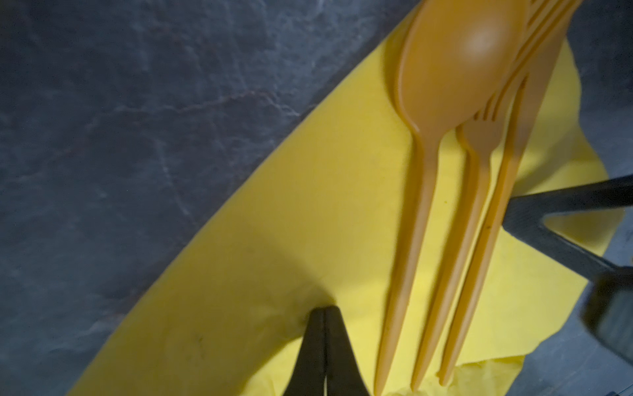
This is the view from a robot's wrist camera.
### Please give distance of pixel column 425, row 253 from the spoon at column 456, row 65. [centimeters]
7.1

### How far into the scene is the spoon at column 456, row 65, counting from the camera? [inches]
2.9

